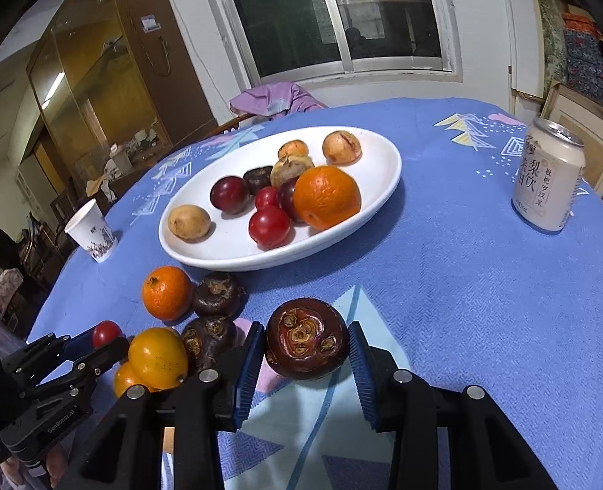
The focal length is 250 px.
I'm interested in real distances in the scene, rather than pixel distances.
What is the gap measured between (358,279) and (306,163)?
0.121 m

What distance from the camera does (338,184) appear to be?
6.16 inches

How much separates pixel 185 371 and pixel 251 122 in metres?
1.270

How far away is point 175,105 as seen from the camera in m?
1.022

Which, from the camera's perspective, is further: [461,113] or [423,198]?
[461,113]

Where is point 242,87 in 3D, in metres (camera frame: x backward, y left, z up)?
(-1.213, 0.337, 0.904)

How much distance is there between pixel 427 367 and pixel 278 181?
0.192 m

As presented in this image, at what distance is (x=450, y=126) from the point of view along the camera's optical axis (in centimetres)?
30.2

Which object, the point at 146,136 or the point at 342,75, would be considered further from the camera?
the point at 146,136

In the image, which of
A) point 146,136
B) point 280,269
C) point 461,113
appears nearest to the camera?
point 280,269

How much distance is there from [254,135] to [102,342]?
44.1cm

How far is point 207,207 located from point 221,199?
0.208 feet

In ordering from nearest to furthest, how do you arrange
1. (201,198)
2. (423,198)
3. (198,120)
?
(423,198) → (201,198) → (198,120)

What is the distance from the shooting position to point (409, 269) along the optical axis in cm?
16.5

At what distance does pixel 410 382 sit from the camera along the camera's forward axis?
67 millimetres

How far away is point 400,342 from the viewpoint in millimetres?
130

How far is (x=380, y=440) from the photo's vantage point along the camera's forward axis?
0.093m

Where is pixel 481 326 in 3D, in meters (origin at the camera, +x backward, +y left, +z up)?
(-0.119, -0.110, -0.048)

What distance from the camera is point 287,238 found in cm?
20.4

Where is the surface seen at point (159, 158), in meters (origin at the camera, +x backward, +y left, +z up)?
(-0.987, 0.657, 0.413)

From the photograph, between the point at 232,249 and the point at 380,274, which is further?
the point at 232,249

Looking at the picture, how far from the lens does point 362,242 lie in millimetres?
196

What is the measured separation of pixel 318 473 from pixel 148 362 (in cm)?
10.8
